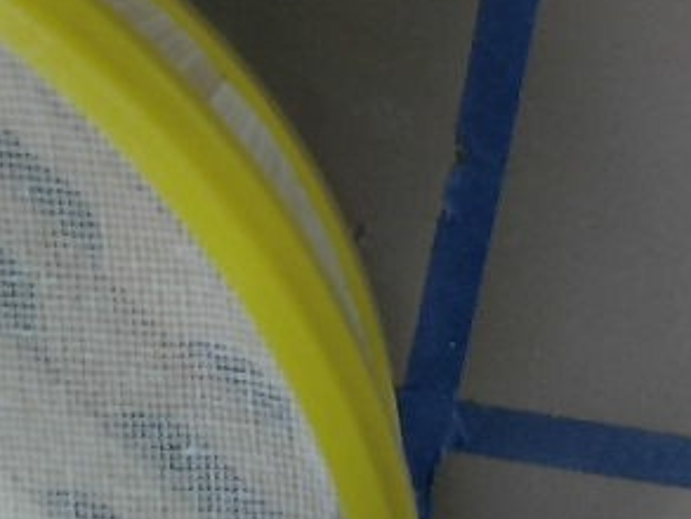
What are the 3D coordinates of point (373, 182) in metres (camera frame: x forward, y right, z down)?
(0.191, 0.005, -0.013)

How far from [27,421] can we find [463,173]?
8.3 centimetres

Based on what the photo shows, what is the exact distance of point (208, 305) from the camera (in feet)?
0.52

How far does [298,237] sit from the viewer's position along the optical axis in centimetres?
12.2

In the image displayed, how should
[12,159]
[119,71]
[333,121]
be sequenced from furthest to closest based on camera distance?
[333,121] > [12,159] > [119,71]

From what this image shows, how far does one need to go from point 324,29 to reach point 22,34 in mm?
82

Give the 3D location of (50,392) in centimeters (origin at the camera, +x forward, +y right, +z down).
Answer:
(16.8, -4.5, 2.0)

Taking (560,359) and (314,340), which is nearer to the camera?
(314,340)

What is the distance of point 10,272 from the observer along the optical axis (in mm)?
162

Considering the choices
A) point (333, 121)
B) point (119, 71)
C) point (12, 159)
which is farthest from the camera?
point (333, 121)

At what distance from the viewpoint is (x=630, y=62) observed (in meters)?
0.19

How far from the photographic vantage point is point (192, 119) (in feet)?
0.38

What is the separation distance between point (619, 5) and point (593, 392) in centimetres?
6.9

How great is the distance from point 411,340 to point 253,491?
0.150 feet

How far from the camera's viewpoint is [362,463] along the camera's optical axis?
0.414 feet

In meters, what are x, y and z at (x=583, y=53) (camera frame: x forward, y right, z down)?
(0.187, 0.041, -0.035)

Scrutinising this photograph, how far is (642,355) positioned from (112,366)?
9.5 centimetres

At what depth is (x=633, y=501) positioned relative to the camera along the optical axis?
20.7 cm

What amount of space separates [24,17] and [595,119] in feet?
0.36

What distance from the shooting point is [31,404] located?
0.17 m

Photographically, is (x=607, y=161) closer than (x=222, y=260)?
No

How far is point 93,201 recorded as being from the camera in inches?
6.14
